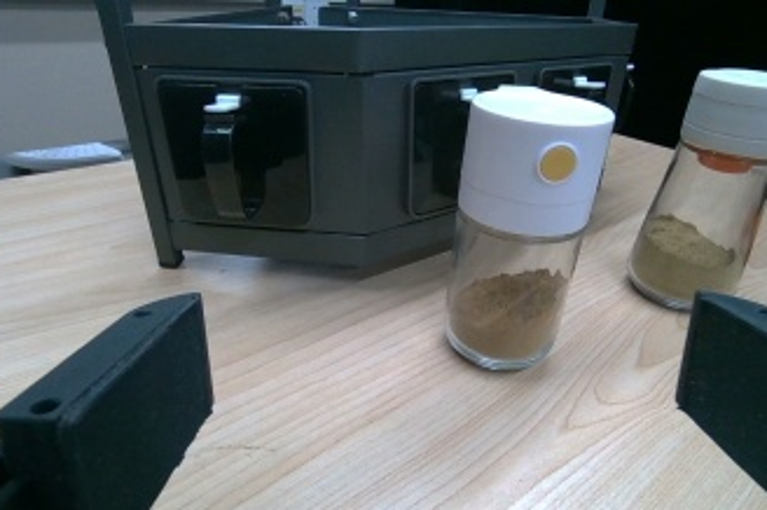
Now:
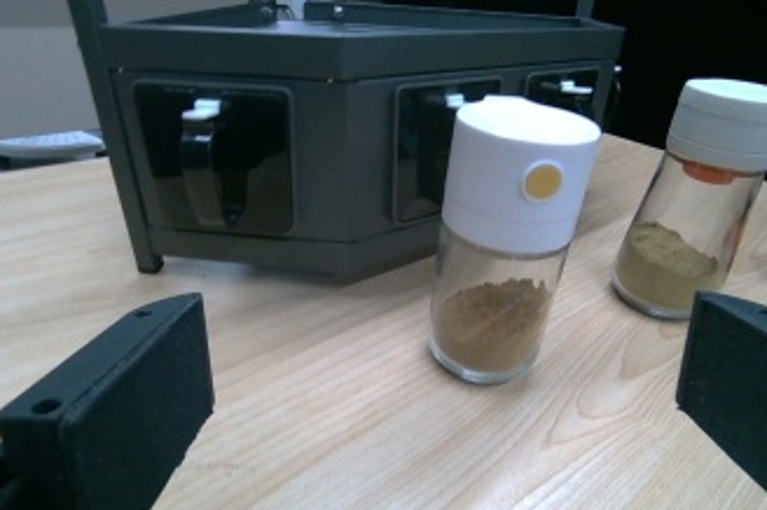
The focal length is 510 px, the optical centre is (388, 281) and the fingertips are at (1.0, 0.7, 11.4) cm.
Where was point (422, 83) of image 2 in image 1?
[437, 76]
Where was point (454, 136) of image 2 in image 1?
[469, 122]
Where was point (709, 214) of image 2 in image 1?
[725, 205]
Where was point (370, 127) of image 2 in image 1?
[387, 121]
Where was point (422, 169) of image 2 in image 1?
[437, 164]
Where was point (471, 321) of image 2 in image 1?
[487, 308]
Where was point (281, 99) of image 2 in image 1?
[300, 92]
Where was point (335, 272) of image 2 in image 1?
[352, 265]
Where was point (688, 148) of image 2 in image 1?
[703, 137]
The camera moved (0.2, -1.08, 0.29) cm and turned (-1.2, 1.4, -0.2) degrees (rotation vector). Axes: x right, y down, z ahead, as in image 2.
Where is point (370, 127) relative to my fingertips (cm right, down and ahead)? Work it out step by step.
In image 1: (387, 121)
Lens distortion: small
Corrected for the turn = (387, 121) rotated by (1.2, -1.4, 0.2) degrees = (375, 109)
Shift in y = 109 − 127 = -18 px
Pixels from centre = 109 − 281 = -172 px
Depth = (focal length × move down − pixels from centre × move ahead) ÷ shift = (510 × (-1.08) − (-172) × 0.29) ÷ (-18) = (-550.8 − (-49.88)) ÷ (-18) = -500.92 ÷ (-18) = 27.8 cm
Right of the camera = (x − centre x) × depth ÷ focal length = (370 − 388) × 27.8 ÷ 510 = -1.0 cm
Down from the camera = (y − centre y) × depth ÷ focal length = (127 − 281) × 27.8 ÷ 510 = -8.4 cm
Offset = (right, down, depth) − fingertips = (-1.0, -8.4, 27.8) − (1.0, 0.7, 11.4) = (-2.0, -9.1, 16.4) cm
Would closing now pinch that exact spot? no
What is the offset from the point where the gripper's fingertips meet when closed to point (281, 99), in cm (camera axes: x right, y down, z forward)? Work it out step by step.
In image 1: (300, 92)
Lens distortion: small
Corrected for the turn = (300, 92) rotated by (1.2, -1.4, 0.2) degrees = (287, 79)
Shift in y = 79 − 99 = -20 px
Pixels from centre = 79 − 281 = -202 px
Depth = (focal length × move down − pixels from centre × move ahead) ÷ shift = (510 × (-1.08) − (-202) × 0.29) ÷ (-20) = (-550.8 − (-58.58)) ÷ (-20) = -492.22 ÷ (-20) = 24.6 cm
Right of the camera = (x − centre x) × depth ÷ focal length = (281 − 388) × 24.6 ÷ 510 = -5.2 cm
Down from the camera = (y − centre y) × depth ÷ focal length = (99 − 281) × 24.6 ÷ 510 = -8.8 cm
Offset = (right, down, depth) − fingertips = (-5.2, -8.8, 24.6) − (1.0, 0.7, 11.4) = (-6.2, -9.5, 13.2) cm
Would closing now pinch that exact spot? no
